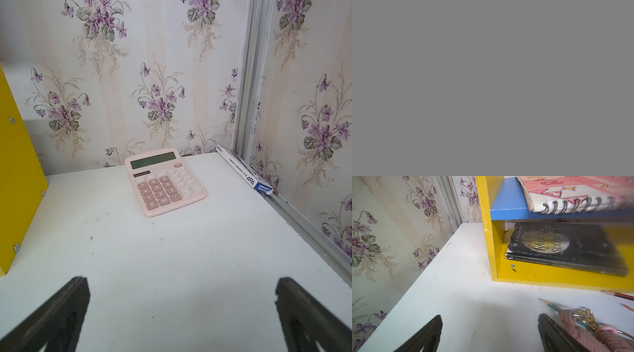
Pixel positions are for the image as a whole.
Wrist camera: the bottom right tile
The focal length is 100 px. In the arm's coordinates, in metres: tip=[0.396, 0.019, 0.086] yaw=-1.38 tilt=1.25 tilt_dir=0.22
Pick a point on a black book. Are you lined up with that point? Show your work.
Black book: pixel (565, 249)
Spot straight below the gripper: (496, 337)
Error right in the image ≈ 0.162 m
Error up in the image ≈ 0.144 m
Image right, in the arm's axes = (cos(yaw), sin(yaw)) = (cos(-1.38), sin(-1.38)) = (0.190, -0.982)
Image up, in the arm's axes = (-sin(yaw), cos(yaw)) = (0.982, 0.190)
Move = error right × image right + error up × image up = 0.162 × (0.190, -0.982) + 0.144 × (0.982, 0.190) = (0.172, -0.132) m
New position = tip + move = (0.396, 0.019) + (0.172, -0.132) = (0.568, -0.113) m
Distance to move = √(0.172² + (-0.132)²) = 0.217 m
Lined up (within 0.02 m)? 0.217 ≥ 0.02, so no
